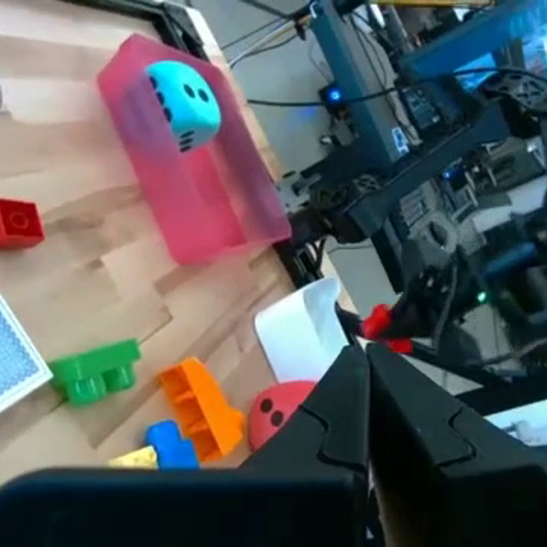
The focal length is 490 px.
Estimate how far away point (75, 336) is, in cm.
39.7
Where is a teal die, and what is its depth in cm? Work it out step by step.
Position in the image: (189, 104)
Edge pixels: (170, 61), (205, 141)
Size in the image = √((205 - 170)² + (141 - 61)²) = 87 px
True size ≈ 9.4 cm
Distance = focal length × true size / size in the image = 490 × 9.4 / 87 = 52.9 cm
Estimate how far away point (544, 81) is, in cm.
62.0
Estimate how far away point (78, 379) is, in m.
0.354
